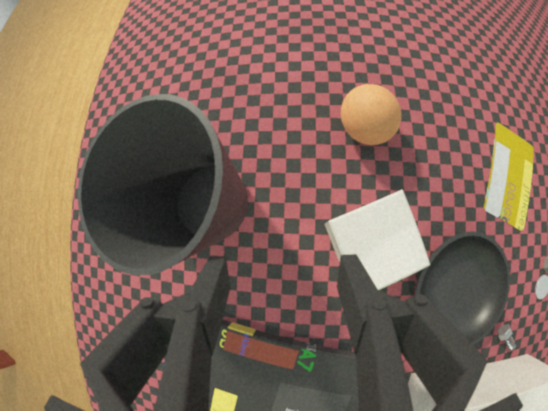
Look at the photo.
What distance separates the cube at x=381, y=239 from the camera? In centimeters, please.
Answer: 13.3 centimeters.
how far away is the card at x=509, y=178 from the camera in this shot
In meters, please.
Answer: 0.162 meters.
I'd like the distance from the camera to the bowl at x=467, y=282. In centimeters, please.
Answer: 15.8 centimeters.
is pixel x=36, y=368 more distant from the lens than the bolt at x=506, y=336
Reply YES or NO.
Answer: YES.
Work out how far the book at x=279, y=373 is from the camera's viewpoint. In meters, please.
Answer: 0.165 meters.
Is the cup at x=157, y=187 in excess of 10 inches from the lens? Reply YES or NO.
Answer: NO.
